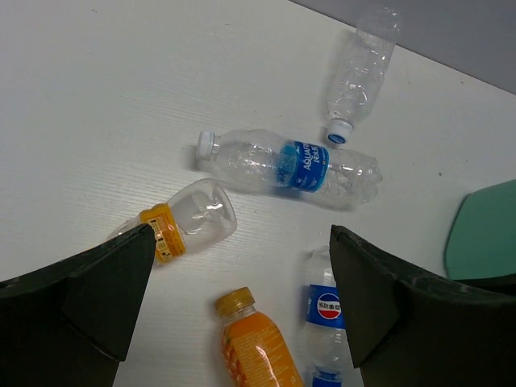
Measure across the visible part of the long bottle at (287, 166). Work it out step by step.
Actual span ≈ 21.7 cm
Edges: (196, 148), (375, 184)
Span in pixels = √((375 − 196)² + (184 − 148)²) = 183 px
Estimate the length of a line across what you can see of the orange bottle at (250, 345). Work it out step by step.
Actual span ≈ 5.8 cm
Edges: (225, 357), (280, 333)
Span in pixels = √((280 − 225)² + (357 − 333)²) = 60 px
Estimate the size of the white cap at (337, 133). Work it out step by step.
Actual span ≈ 3.1 cm
Edges: (333, 142), (344, 121)
Span in pixels = √((344 − 333)² + (142 − 121)²) = 24 px
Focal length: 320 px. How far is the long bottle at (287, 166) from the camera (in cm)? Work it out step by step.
Distance = focal length × actual span ÷ span in pixels = 320 × 21.7 ÷ 183 = 37.9 cm
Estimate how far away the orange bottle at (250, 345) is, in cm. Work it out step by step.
Distance = focal length × actual span ÷ span in pixels = 320 × 5.8 ÷ 60 = 30.9 cm
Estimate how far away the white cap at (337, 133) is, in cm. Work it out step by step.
Distance = focal length × actual span ÷ span in pixels = 320 × 3.1 ÷ 24 = 41.3 cm
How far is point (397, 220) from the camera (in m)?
0.456
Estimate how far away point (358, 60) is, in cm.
45.2
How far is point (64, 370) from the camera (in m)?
0.081
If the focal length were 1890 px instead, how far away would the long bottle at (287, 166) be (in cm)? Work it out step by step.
Distance = focal length × actual span ÷ span in pixels = 1890 × 21.7 ÷ 183 = 224.1 cm
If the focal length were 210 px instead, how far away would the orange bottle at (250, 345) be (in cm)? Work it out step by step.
Distance = focal length × actual span ÷ span in pixels = 210 × 5.8 ÷ 60 = 20.3 cm
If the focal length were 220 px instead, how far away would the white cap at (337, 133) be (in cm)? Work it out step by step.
Distance = focal length × actual span ÷ span in pixels = 220 × 3.1 ÷ 24 = 28.4 cm
